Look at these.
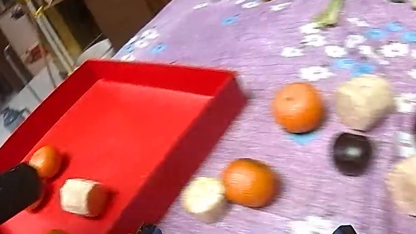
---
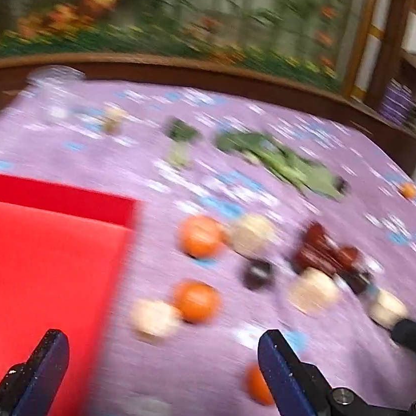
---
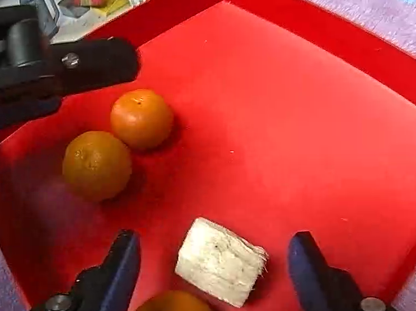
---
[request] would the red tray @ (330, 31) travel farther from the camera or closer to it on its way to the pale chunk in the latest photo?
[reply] closer
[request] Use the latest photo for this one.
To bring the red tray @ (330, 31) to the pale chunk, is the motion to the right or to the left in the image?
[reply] left
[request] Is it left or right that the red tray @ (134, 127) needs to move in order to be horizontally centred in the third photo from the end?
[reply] right
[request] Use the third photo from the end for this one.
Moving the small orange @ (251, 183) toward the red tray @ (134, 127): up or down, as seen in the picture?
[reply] up
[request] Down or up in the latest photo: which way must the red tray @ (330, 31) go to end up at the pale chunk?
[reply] down
